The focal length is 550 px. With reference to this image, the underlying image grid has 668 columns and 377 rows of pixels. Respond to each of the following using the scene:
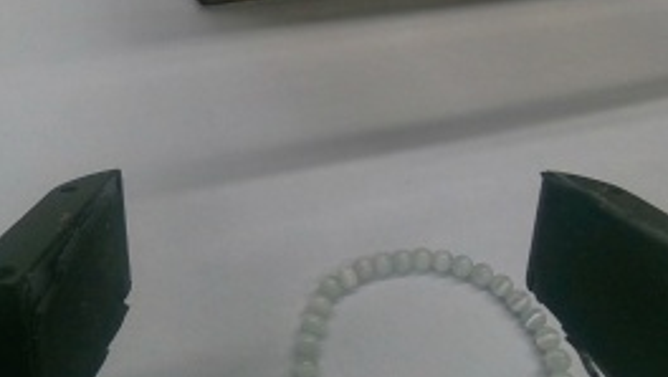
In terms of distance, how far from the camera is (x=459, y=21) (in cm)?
23.7

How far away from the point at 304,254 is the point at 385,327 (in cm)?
3.0

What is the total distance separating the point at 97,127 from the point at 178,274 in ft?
0.198

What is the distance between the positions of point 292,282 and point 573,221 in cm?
7.9

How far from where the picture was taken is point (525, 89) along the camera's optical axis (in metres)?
0.217

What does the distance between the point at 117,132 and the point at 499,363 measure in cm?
13.0

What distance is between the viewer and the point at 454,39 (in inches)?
9.01

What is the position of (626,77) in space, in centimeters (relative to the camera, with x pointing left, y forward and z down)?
(-11.5, 23.1, -4.4)

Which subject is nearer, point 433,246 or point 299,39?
point 433,246

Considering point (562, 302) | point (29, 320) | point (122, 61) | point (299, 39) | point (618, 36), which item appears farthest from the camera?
point (618, 36)

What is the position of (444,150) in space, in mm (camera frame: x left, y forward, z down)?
(-36, 190, -13)

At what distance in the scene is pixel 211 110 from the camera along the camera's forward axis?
18.3 cm

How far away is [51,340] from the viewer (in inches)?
2.60

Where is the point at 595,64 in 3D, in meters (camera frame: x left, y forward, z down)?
(-0.104, 0.234, -0.050)

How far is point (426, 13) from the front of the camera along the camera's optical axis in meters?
0.236

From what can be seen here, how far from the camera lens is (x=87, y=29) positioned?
0.197 meters

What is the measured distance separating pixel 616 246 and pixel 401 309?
0.075 metres

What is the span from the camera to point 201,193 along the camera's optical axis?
0.162 metres

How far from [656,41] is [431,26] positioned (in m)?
0.099

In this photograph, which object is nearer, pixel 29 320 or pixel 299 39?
pixel 29 320

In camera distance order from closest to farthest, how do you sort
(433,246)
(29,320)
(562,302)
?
(29,320)
(562,302)
(433,246)

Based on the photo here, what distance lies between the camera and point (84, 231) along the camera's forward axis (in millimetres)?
76

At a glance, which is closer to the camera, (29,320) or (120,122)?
(29,320)
